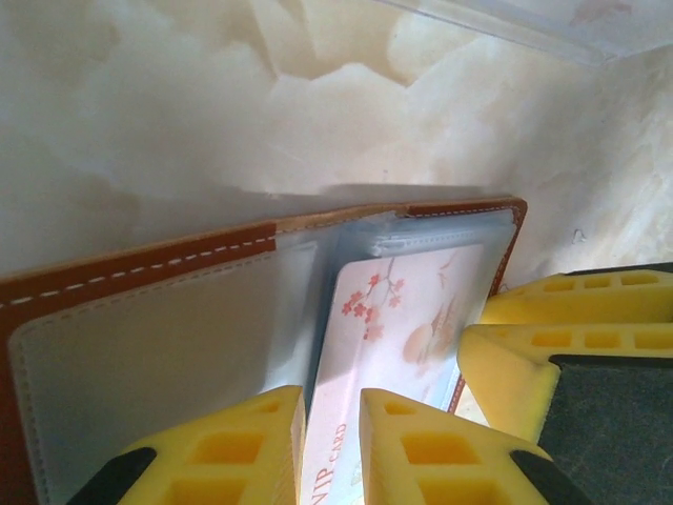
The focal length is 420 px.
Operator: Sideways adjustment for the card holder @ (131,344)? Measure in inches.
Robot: Left 1.5 in
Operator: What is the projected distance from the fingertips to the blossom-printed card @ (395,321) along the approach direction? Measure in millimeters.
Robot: Roughly 23 mm
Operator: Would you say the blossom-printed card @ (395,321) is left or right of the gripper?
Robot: Right
